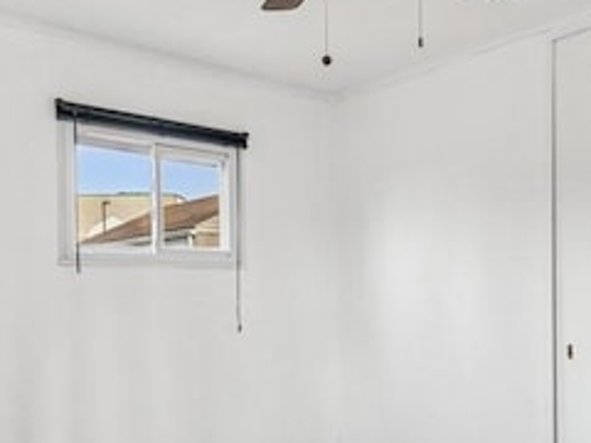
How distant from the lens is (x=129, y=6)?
2.99 m

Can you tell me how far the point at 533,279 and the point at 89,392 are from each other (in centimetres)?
212

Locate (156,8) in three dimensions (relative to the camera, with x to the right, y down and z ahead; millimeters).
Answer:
(-572, -869, 3013)

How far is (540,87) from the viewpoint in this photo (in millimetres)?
3150

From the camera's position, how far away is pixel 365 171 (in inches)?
160

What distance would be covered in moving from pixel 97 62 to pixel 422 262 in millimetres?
1888

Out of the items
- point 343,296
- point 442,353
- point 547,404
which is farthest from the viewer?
point 343,296

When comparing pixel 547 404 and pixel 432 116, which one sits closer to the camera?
pixel 547 404

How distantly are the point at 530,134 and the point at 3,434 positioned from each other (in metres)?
2.68

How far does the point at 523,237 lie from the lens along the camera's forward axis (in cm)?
316

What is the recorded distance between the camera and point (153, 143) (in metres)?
3.55

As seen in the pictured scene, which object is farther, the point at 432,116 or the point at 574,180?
the point at 432,116

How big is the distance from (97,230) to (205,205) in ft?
2.12

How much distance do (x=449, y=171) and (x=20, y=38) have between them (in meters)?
2.09

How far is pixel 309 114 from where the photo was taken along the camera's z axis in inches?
164

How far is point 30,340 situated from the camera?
120 inches

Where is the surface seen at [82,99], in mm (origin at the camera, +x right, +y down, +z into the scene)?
(-974, -542, 3303)

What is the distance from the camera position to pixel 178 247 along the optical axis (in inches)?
142

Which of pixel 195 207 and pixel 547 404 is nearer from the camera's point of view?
pixel 547 404

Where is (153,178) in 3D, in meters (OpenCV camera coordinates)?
(-0.71, -0.20, 3.55)

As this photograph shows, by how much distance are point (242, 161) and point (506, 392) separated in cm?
185

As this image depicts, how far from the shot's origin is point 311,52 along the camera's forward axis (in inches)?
139

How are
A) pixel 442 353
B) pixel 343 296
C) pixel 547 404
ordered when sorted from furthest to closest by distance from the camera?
1. pixel 343 296
2. pixel 442 353
3. pixel 547 404
